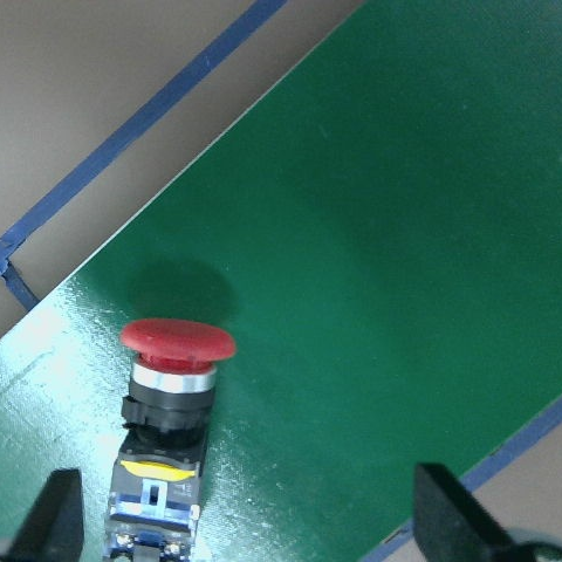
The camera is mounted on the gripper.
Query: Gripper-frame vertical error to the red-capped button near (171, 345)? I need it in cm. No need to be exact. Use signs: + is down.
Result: -3
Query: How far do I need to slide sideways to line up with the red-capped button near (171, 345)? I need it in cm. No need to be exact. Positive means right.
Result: -2
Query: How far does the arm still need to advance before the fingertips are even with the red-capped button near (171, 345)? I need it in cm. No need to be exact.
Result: 3
